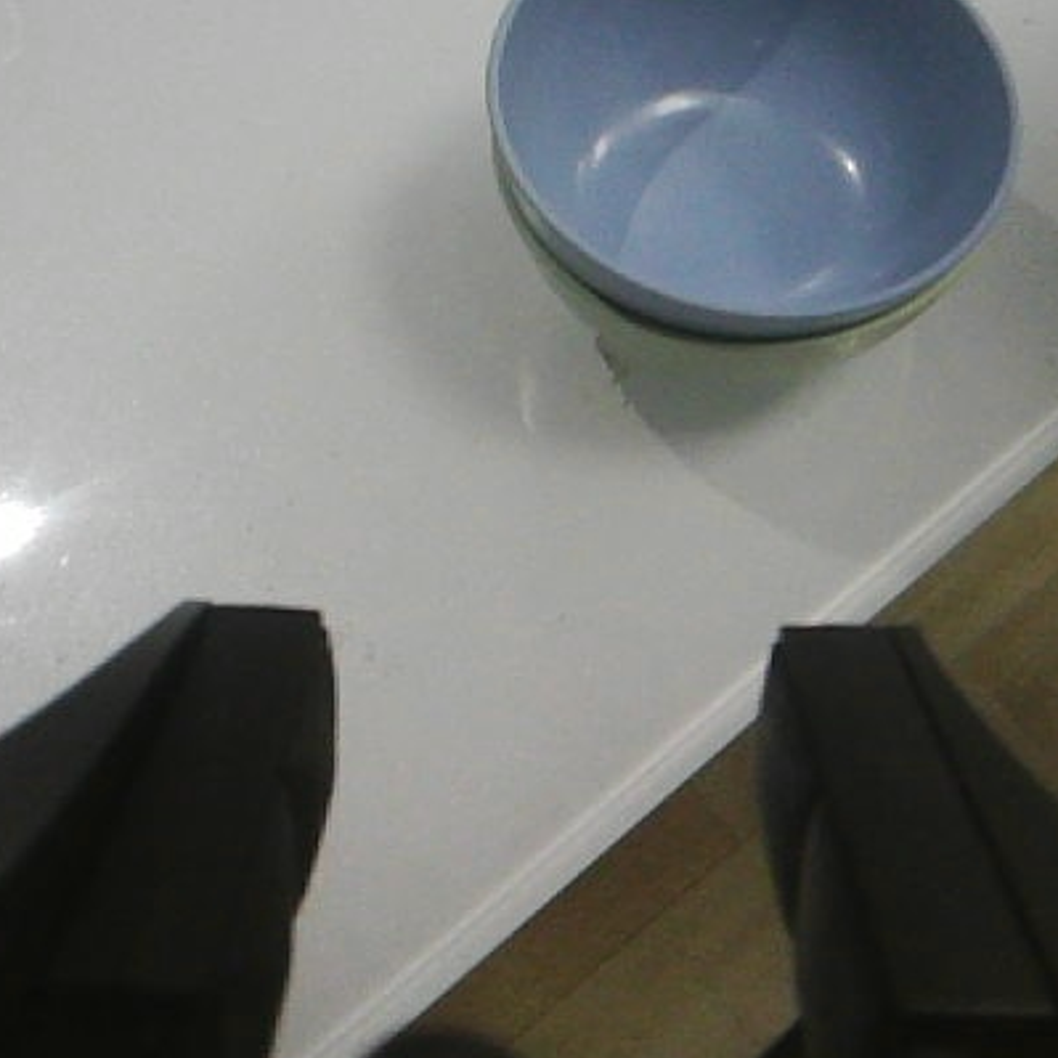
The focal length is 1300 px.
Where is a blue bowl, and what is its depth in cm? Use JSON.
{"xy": [754, 117], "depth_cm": 38.6}
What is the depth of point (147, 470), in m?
0.361
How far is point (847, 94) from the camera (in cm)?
37.8
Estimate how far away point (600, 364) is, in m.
0.372
